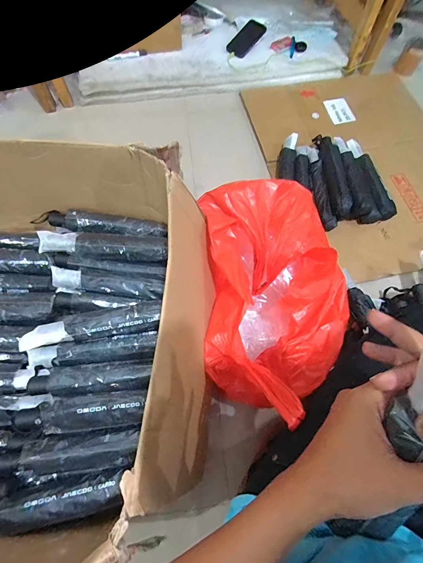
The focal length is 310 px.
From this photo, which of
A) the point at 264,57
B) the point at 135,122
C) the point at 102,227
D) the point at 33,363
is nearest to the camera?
the point at 33,363

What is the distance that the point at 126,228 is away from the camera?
686 mm

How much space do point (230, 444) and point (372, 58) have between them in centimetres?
131.7

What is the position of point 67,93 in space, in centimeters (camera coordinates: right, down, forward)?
(-49.8, -65.0, 105.5)

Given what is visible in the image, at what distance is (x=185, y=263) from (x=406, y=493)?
39.8 centimetres

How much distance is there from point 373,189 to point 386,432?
0.820 meters

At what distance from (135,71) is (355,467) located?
1214 millimetres

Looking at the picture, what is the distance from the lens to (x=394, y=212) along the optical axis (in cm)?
90.6

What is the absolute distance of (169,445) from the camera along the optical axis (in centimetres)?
40.4

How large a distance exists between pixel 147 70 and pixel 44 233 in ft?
2.429

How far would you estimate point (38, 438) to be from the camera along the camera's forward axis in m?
0.520

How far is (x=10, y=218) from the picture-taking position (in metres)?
0.732

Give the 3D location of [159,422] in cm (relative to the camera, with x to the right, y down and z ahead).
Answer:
(-6.5, 17.5, 37.9)

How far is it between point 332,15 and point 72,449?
1624mm

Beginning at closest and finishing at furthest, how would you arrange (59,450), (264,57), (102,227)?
(59,450) < (102,227) < (264,57)

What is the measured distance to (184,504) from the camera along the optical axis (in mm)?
614

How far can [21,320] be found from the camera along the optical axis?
24.34 inches

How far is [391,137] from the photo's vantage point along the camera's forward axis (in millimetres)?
1063

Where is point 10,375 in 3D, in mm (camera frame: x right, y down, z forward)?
(-373, 175, 565)

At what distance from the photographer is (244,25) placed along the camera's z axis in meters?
1.115

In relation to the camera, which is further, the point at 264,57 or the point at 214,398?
the point at 264,57

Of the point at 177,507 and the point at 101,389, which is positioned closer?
the point at 101,389

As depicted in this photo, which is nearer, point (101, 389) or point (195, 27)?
point (101, 389)
